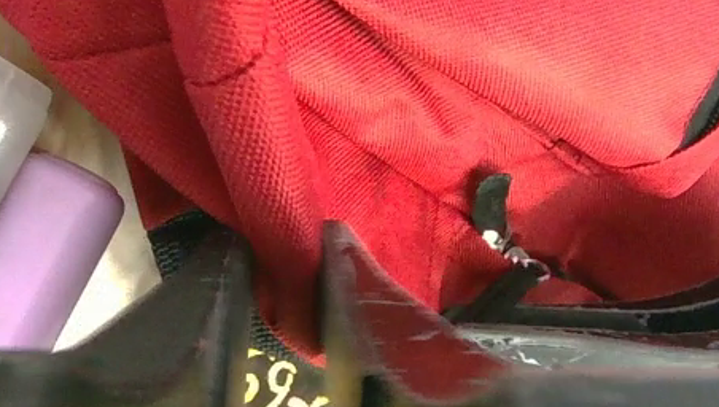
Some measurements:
How far would I have to move to get from the spot at pixel (70,13) to the spot at pixel (635,162) in a straight line in cm? A rough figure will do. -> about 15 cm
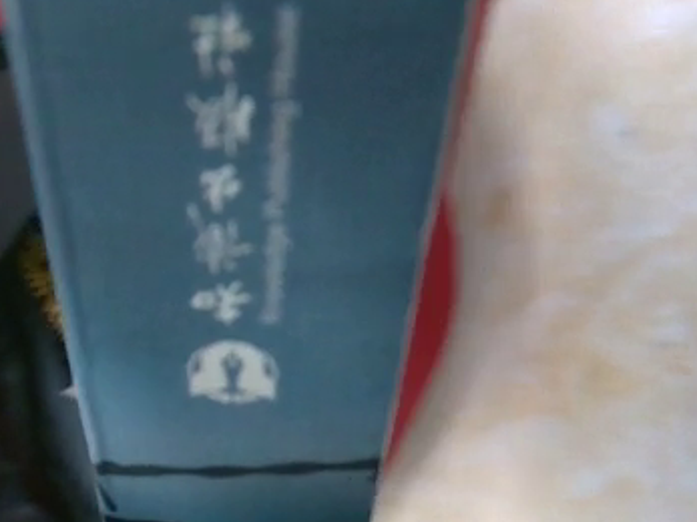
How far would I have to move to get from the spot at pixel (499,103) to the spot at pixel (223,47) in a straight line in cm? A rough figure will do. -> about 35 cm
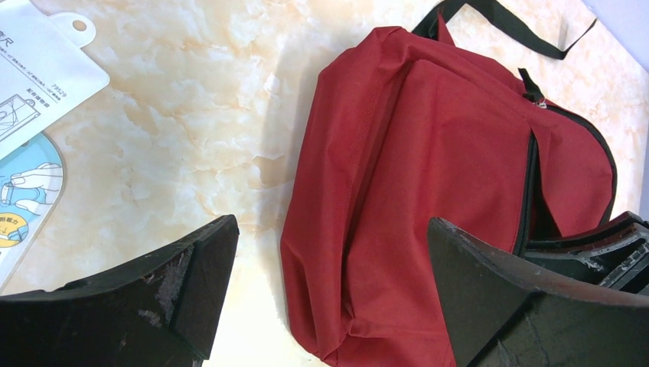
How far would I have to move to get from the spot at pixel (543,164) to the spot at pixel (544,348) in a straight line in cm? A rough figure will do. -> about 31 cm
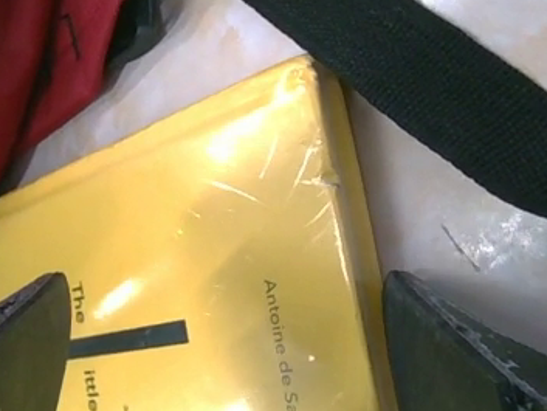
How far would I have to move to get from the spot at pixel (546,81) to the spot at pixel (194,53) in a straight line in cm? A rough figure will do. -> about 10 cm
